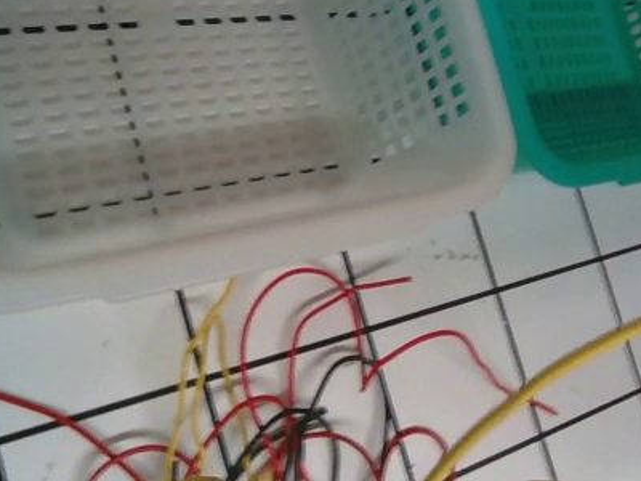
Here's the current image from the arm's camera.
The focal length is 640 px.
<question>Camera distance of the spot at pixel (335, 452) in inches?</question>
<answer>13.7 inches.</answer>
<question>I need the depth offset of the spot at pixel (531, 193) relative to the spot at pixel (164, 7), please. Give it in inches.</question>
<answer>2.8 inches.</answer>
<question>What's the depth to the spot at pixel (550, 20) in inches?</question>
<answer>19.1 inches.</answer>
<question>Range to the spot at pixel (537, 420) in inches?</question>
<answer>15.8 inches.</answer>
